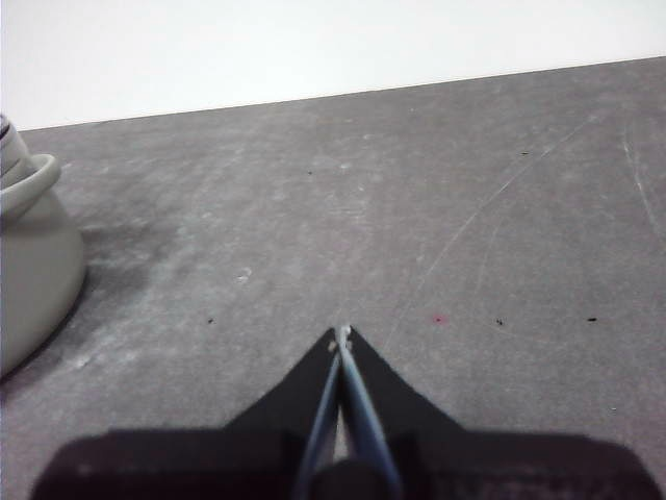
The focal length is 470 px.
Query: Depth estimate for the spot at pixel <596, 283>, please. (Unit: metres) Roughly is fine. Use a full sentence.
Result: The photo places the spot at pixel <596, 283> at a depth of 0.30 m.
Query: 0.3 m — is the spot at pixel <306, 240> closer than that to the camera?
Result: Nope.
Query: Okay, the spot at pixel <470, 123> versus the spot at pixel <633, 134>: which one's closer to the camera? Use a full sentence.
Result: Checking the spot at pixel <470, 123> against the spot at pixel <633, 134>, the one with less depth is the spot at pixel <633, 134>.
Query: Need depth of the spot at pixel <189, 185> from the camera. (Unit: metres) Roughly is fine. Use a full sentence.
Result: From where the picture was taken, the spot at pixel <189, 185> is about 0.54 m away.
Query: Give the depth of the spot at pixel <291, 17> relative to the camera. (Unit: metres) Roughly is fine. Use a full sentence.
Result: The camera is separated from the spot at pixel <291, 17> by 0.70 m.
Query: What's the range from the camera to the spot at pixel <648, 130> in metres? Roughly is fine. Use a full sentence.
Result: The spot at pixel <648, 130> appears at a camera distance of 0.47 m.
